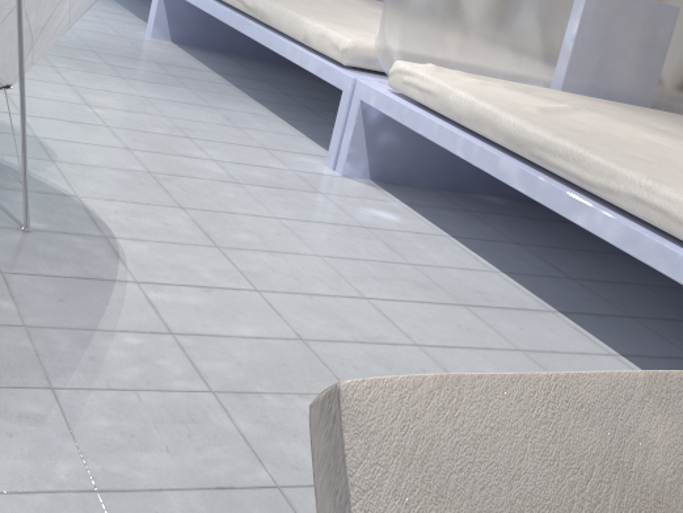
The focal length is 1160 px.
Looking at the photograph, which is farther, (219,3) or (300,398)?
(219,3)

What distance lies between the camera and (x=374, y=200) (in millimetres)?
3393

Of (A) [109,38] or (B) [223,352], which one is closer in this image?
(B) [223,352]

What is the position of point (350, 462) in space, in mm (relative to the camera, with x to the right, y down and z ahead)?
(7, 134, 767)

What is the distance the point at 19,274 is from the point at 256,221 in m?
0.82

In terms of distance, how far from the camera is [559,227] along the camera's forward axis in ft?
11.9

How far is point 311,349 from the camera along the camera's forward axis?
2.15 m

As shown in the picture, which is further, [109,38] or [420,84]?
[109,38]

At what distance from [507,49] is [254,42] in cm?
217

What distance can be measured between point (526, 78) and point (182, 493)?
2.57 m

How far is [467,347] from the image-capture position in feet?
7.73

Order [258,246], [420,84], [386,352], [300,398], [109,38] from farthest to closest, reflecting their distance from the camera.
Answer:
1. [109,38]
2. [420,84]
3. [258,246]
4. [386,352]
5. [300,398]

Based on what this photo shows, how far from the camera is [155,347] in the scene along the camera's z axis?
200 centimetres

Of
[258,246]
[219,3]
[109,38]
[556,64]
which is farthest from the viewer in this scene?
[109,38]

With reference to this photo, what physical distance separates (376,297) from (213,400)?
750 millimetres

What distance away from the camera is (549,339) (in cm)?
253

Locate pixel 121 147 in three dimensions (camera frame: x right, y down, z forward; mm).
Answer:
(-611, -304, 3282)

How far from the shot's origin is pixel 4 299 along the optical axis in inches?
80.6

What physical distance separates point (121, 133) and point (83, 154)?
1.15 feet

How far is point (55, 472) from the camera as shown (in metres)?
1.54

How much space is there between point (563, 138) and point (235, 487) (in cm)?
139

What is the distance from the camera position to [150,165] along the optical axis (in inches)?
124

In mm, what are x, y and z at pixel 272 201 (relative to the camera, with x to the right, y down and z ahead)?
(-183, -147, 3104)
